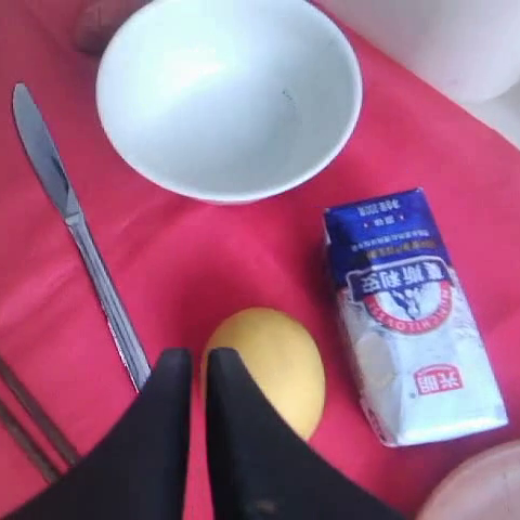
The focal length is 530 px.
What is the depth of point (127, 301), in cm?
27.5
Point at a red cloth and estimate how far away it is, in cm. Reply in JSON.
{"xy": [190, 262], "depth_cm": 28.1}
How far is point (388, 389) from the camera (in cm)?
21.6
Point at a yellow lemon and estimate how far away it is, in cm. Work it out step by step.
Pixel: (278, 352)
Endpoints: (213, 334), (324, 392)
Apparent span = sqrt((324 - 213)**2 + (392 - 334)**2) = 125 px
Real span ~ 5.2 cm
Depth = focal length * real span / apparent span = 530 * 5.2 / 125 = 22.0 cm
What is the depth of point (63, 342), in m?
0.270
